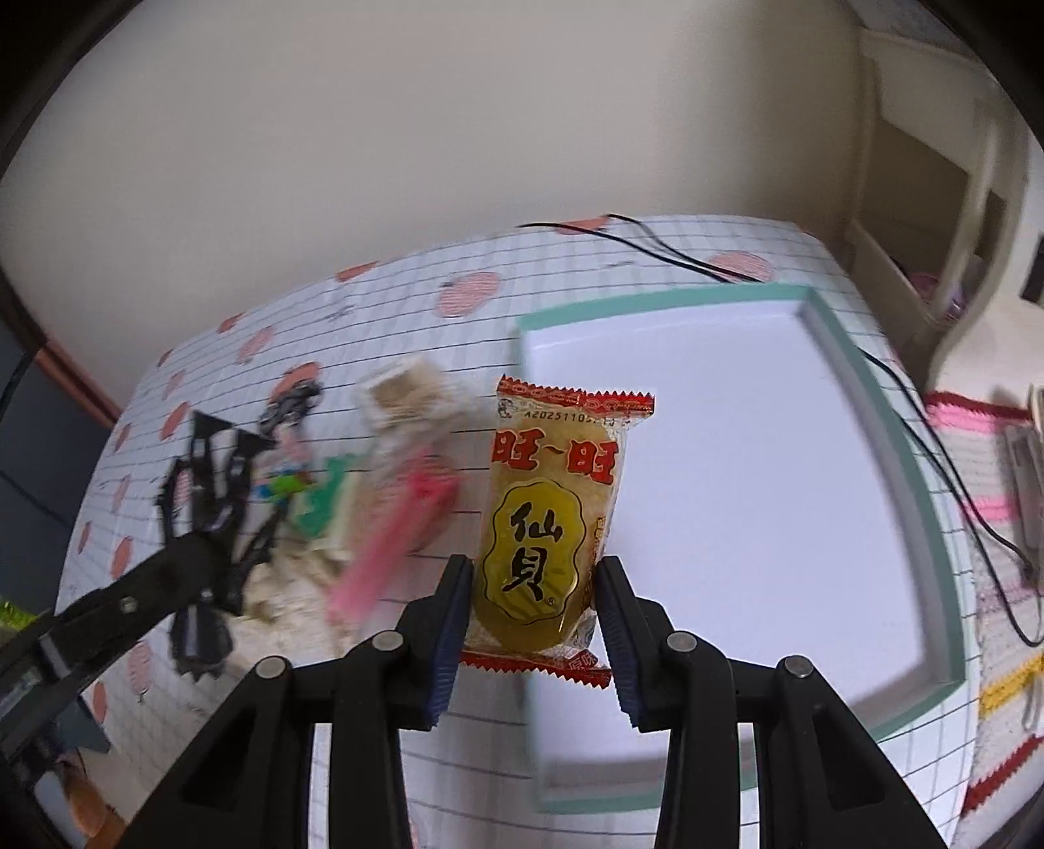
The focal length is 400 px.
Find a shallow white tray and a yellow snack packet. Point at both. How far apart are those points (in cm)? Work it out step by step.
Shallow white tray: at (774, 514), depth ≈ 18.4 cm
Yellow snack packet: at (556, 464), depth ≈ 10.7 cm
Gap in the image plane ≈ 12.6 cm
Depth gap = 18.4 − 10.7 = 7.7 cm
Distance = √(gap in the image plane² + depth gap²) = √(12.6² + 7.7²) = 14.8 cm
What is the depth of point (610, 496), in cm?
10.6
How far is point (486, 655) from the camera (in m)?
0.10
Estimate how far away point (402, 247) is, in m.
0.45
